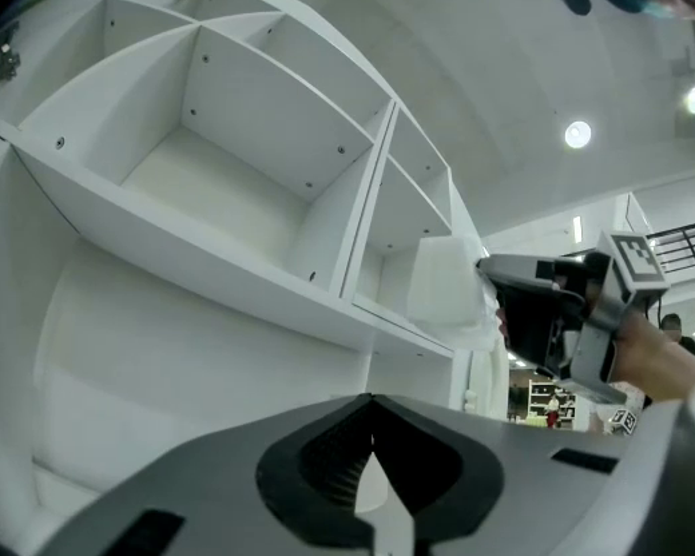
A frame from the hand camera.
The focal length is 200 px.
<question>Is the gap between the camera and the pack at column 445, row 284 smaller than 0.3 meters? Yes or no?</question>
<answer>Yes</answer>
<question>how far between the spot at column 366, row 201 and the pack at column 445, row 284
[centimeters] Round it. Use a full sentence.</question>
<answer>In the real scene, the spot at column 366, row 201 and the pack at column 445, row 284 are separated by 18 centimeters, point to point.</answer>
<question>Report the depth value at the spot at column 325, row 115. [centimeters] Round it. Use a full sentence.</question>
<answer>Along the camera's viewing axis, the spot at column 325, row 115 is 32 centimeters out.</answer>
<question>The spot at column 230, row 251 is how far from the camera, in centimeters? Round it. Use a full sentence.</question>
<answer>From the lens, the spot at column 230, row 251 is about 17 centimeters away.</answer>
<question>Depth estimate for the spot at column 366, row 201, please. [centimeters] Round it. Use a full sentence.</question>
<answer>The spot at column 366, row 201 is at a depth of 30 centimeters.</answer>
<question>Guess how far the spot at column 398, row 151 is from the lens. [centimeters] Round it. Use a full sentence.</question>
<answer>The estimated depth of the spot at column 398, row 151 from the camera is 63 centimeters.</answer>
